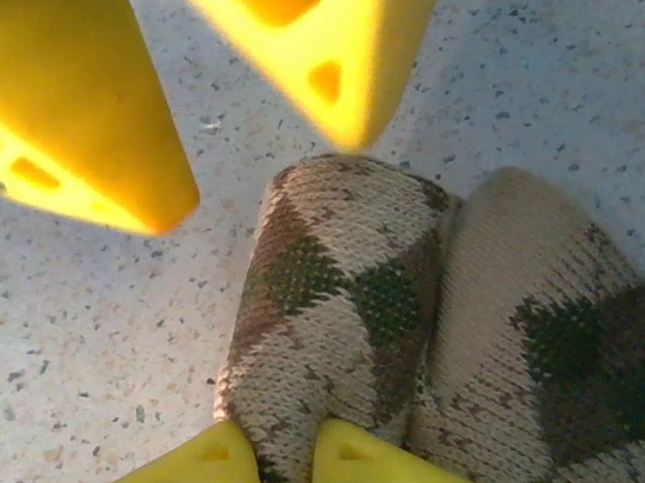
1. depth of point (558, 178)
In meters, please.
0.133 m
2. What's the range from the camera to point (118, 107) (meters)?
0.109 m
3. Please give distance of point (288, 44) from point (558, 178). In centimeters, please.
9.3 cm
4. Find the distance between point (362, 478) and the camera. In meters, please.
0.072 m
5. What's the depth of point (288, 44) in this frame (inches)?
2.4 in
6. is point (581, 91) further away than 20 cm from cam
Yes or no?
No
